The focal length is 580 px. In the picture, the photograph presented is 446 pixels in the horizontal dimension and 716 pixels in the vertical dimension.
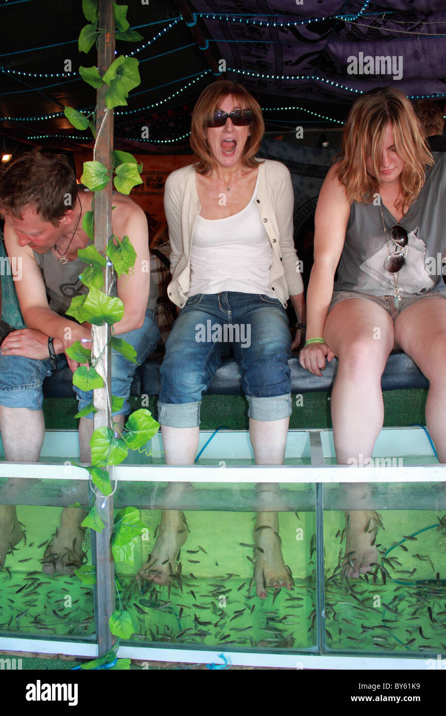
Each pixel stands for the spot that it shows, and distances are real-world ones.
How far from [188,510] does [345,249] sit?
3.31 ft

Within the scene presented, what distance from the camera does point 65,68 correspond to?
2695 mm

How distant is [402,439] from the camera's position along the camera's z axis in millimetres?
2014

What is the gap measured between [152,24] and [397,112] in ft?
3.91

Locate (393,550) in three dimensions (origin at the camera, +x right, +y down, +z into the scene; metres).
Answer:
(0.39, 0.45, 1.34)

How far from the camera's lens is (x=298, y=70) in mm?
2738

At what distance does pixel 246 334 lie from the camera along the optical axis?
1.84m

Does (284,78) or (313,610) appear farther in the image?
(284,78)

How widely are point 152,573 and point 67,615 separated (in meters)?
0.23

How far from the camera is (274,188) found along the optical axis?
2.00 m

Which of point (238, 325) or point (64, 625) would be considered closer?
point (64, 625)

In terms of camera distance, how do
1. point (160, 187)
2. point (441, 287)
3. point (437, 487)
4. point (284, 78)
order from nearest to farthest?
point (437, 487) < point (441, 287) < point (284, 78) < point (160, 187)

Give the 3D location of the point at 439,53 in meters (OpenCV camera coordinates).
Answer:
(0.92, -1.30, 2.47)

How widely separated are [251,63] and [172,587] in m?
2.32

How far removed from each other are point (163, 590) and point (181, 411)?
476 millimetres

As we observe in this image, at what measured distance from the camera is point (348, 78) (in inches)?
109

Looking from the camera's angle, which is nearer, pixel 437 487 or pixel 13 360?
pixel 437 487

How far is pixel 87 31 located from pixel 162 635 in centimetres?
140

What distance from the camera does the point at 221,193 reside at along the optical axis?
201cm

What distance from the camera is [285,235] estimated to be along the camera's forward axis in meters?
2.04

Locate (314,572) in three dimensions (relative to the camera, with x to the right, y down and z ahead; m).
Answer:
(0.21, 0.49, 1.33)

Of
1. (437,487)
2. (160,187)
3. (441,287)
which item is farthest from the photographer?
(160,187)

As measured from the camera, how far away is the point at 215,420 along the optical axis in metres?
2.14
